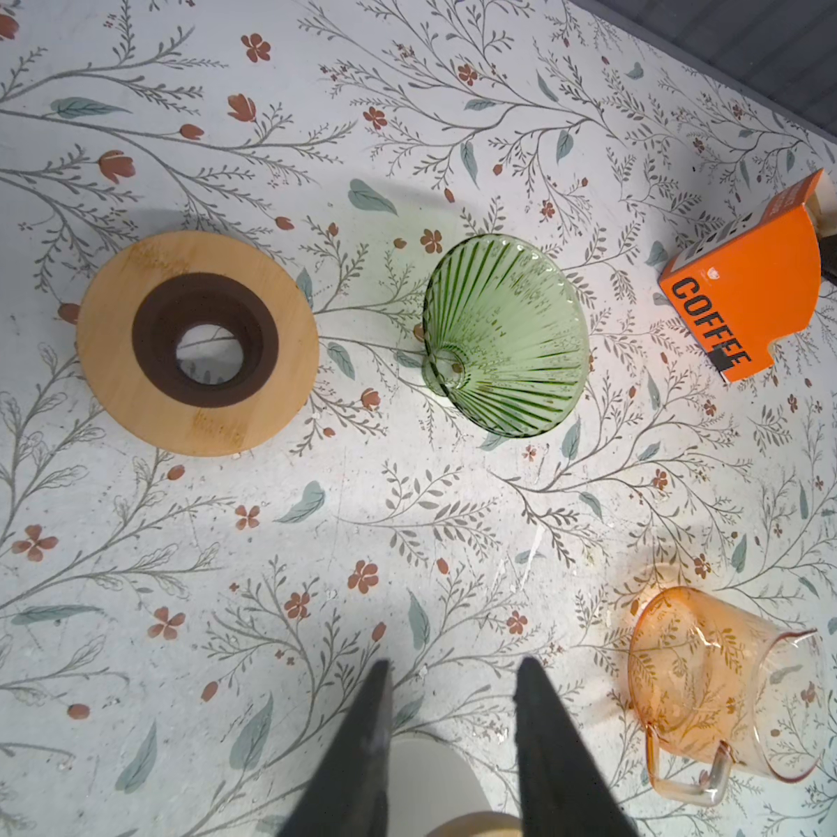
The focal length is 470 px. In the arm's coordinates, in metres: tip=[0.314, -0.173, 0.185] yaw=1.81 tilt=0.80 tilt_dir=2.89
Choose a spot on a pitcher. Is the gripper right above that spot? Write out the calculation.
Pitcher: at (729, 695)
Where the gripper would land: (303, 592)
Error right in the picture ≈ 0.247 m
Error up in the picture ≈ -0.063 m
Picture right, in the arm's axes = (cos(yaw), sin(yaw)) = (cos(1.81), sin(1.81)) = (-0.237, 0.972)
Picture up, in the arm's axes = (-sin(yaw), cos(yaw)) = (-0.972, -0.237)
Move = error right × picture right + error up × picture up = 0.247 × (-0.237, 0.972) + (-0.063) × (-0.972, -0.237) = (0.003, 0.255) m
Goal = tip + move = (0.314, -0.173) + (0.003, 0.255) = (0.317, 0.082) m
Length of the move = √(0.003² + 0.255²) = 0.255 m
Lined up (within 0.02 m)? 0.255 ≥ 0.02, so no
